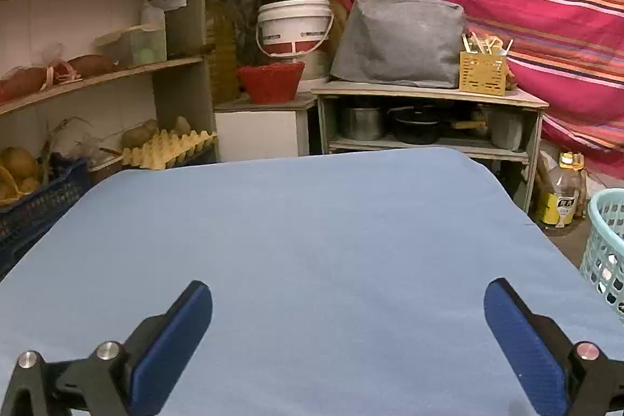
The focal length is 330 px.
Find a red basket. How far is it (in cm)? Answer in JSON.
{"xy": [271, 83], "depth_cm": 102.0}
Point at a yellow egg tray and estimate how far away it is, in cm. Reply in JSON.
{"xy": [166, 149], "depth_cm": 90.2}
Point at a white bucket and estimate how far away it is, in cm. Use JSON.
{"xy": [292, 27], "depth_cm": 113.9}
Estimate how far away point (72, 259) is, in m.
0.315
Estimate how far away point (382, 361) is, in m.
0.215
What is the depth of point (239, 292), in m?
0.286
